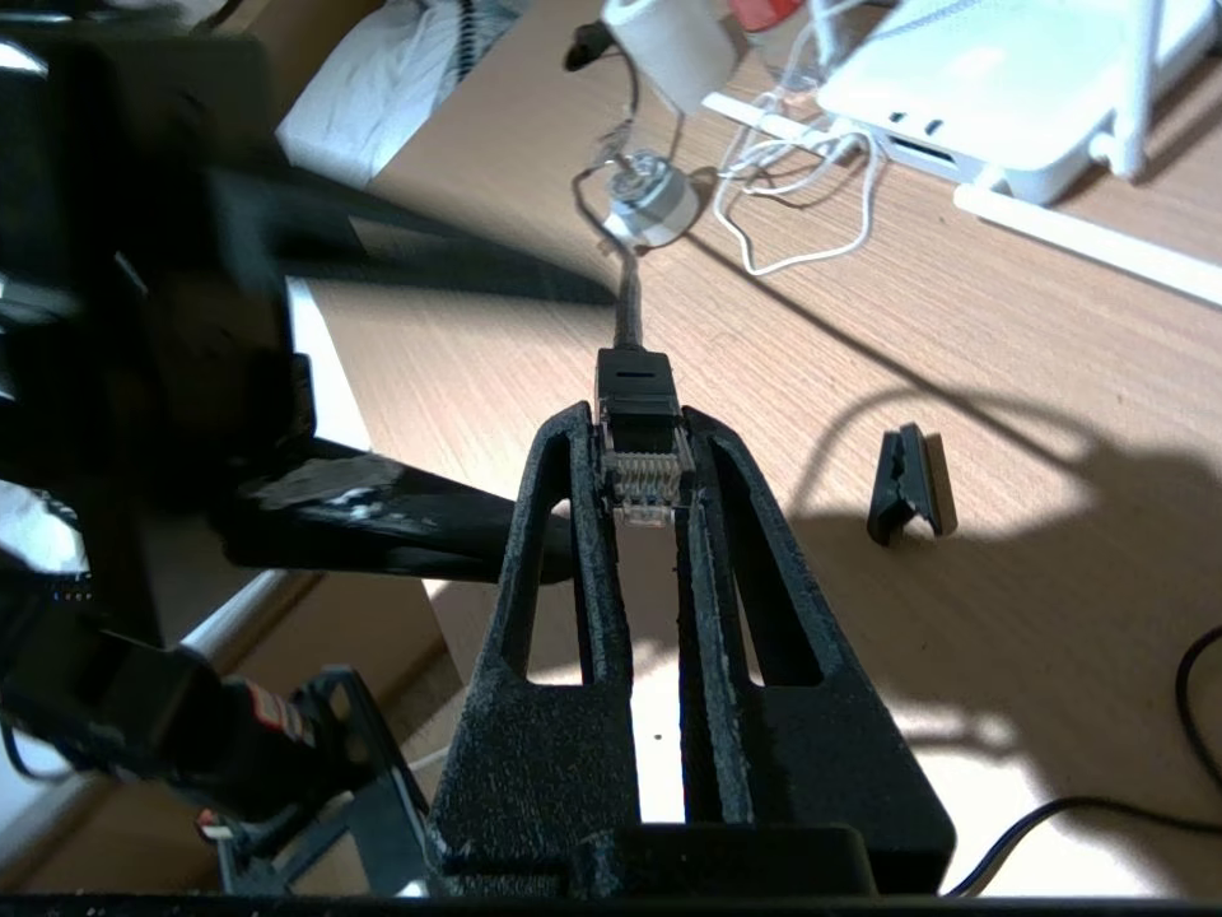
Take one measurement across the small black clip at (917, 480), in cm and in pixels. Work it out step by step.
True span ~ 3.6 cm
Opposite edges: (873, 488), (948, 476)
Apparent span = sqrt((948 - 873)**2 + (488 - 476)**2) = 76 px
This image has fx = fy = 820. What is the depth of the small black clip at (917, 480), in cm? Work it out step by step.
Distance = focal length * true span / apparent span = 820 * 3.6 / 76 = 38.8 cm
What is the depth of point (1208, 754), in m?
0.28
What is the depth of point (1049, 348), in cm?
40.0
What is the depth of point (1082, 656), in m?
0.33
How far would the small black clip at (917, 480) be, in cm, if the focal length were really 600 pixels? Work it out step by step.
Distance = focal length * true span / apparent span = 600 * 3.6 / 76 = 28.4 cm
